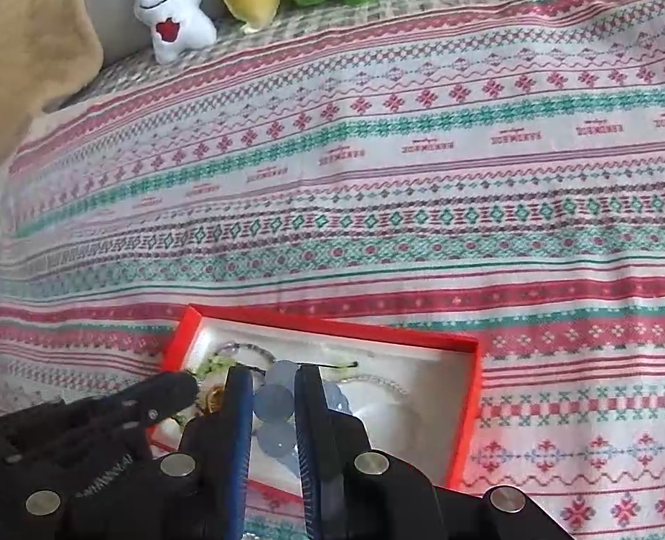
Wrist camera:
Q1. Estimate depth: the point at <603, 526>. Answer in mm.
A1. ~165 mm

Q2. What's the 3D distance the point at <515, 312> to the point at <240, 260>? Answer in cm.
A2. ~20.0 cm

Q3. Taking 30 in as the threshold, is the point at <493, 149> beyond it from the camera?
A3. No

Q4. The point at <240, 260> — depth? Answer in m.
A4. ~0.330 m

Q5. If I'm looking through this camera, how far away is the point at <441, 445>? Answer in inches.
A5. ~7.5 in

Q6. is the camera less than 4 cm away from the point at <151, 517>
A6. No

